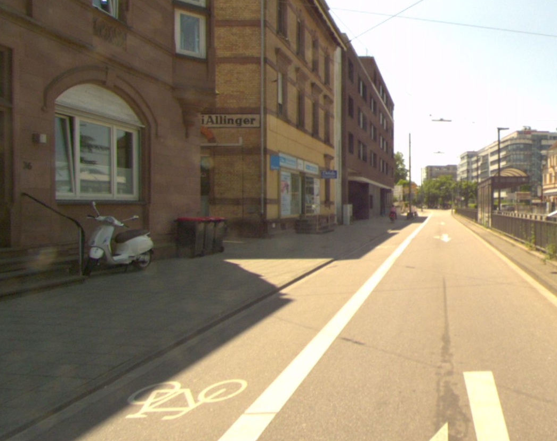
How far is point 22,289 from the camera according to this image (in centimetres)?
932

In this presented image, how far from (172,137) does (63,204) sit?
3883mm

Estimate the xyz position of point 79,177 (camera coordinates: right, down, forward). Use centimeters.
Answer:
(-380, -91, 1204)

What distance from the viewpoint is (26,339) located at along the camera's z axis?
703cm

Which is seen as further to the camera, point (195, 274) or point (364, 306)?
point (195, 274)

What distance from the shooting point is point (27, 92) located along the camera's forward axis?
10307 mm

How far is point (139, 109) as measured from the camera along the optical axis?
522 inches

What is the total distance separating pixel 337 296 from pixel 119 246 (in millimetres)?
4597

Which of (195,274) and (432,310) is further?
(195,274)

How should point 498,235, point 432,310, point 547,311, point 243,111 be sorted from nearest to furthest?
1. point 547,311
2. point 432,310
3. point 498,235
4. point 243,111

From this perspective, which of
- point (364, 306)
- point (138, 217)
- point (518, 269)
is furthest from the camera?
point (138, 217)

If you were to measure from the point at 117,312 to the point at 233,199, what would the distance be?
13.9 m

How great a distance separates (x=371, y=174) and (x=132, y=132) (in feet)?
123

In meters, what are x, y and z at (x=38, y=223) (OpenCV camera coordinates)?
(-3.93, 0.04, 10.58)

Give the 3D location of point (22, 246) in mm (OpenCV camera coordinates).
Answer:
(-4041, 428, 10265)

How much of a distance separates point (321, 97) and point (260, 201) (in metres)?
11.2

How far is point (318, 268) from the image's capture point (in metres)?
12.7

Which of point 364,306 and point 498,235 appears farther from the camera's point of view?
point 498,235

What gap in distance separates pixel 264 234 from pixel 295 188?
6014 millimetres

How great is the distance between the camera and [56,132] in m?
11.7

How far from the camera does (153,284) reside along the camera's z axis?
10.7m

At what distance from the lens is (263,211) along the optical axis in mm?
21477

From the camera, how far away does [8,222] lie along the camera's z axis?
32.8ft
